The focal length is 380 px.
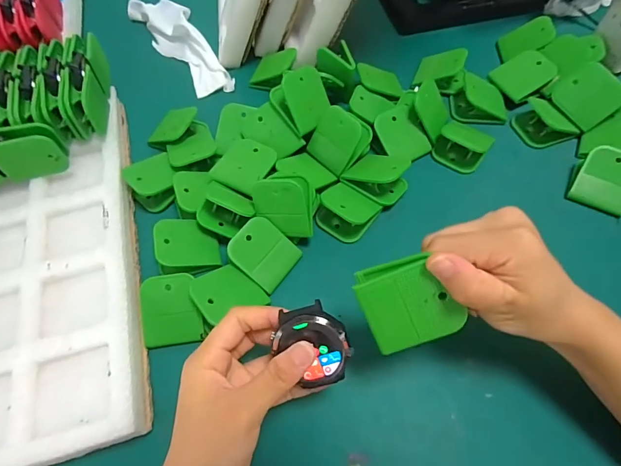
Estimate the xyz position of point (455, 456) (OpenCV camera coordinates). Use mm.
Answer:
(100, 155, 265)

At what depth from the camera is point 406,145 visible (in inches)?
14.98

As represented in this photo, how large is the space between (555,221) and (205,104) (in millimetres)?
540

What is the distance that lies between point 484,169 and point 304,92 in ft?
1.362

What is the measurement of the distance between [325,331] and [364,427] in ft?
0.310

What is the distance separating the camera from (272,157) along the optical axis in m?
0.357

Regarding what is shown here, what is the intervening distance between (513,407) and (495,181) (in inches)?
17.42

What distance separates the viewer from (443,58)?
43.0 centimetres

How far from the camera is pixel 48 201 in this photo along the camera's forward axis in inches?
13.43

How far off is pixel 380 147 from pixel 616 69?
28.9 cm

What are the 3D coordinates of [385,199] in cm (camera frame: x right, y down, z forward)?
(6.9, -3.2, 35.6)

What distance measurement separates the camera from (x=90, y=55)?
1.192 feet

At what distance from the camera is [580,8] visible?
1.541 feet

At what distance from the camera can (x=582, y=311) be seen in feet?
0.720

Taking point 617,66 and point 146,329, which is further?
point 617,66

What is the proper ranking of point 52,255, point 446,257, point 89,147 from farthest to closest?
point 89,147
point 52,255
point 446,257

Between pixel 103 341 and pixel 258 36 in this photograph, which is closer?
pixel 103 341

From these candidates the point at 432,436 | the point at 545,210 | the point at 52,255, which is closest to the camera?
the point at 432,436

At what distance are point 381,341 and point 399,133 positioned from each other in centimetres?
22.9

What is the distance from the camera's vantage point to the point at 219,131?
38.4 centimetres

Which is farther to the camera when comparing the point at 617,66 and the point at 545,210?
the point at 545,210

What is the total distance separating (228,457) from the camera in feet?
0.648

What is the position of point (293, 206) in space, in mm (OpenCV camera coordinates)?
(-15, -22, 317)
